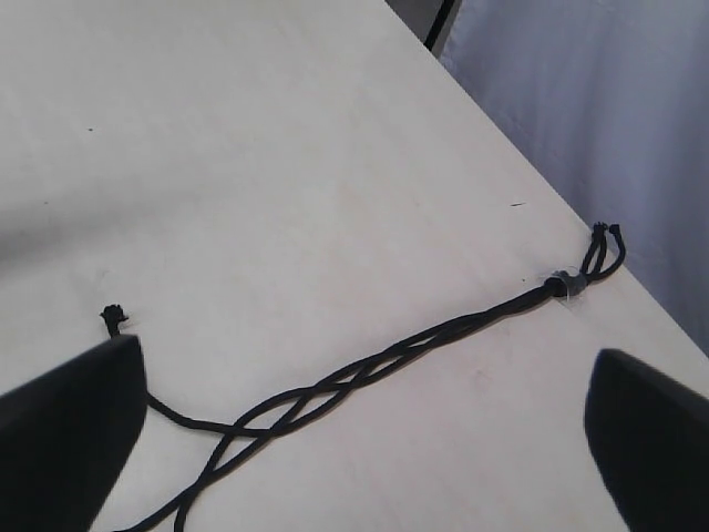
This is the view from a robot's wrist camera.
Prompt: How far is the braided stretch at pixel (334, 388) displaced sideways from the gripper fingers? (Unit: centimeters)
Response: left: 1.5 cm

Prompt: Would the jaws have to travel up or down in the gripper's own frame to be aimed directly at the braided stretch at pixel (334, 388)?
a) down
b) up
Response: a

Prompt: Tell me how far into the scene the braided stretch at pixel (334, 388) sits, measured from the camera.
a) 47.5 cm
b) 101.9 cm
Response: a

